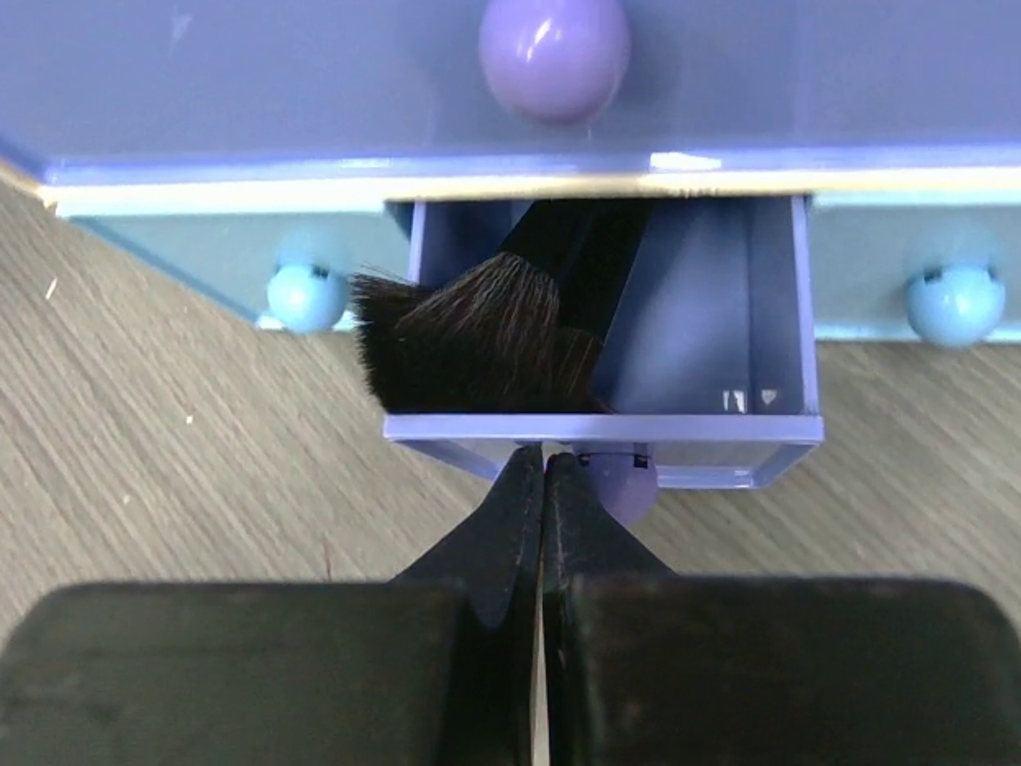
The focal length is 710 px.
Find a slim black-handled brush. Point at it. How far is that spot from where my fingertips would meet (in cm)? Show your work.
Where the fingertips would meet: at (540, 467), depth ≈ 14.9 cm
Slim black-handled brush: at (595, 286), depth ≈ 14.2 cm
Forward = object depth - fingertip depth = 14.2 - 14.9 = -0.7 cm
Right of the fingertips ≈ 1.1 cm
Down from the fingertips ≈ -3.7 cm
Total distance = √(forward² + right² + down²) = √((-0.7)² + 1.1² + (-3.7)²) = 3.9 cm
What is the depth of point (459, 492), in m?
0.198
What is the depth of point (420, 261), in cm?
13.2
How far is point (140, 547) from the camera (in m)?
0.210
